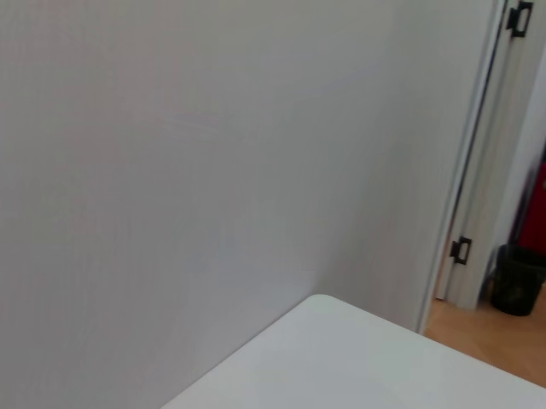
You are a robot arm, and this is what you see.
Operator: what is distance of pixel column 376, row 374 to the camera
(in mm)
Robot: 658mm
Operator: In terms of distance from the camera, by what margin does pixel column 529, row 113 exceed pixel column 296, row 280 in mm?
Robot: 1204mm
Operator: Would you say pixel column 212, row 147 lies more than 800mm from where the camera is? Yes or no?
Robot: No
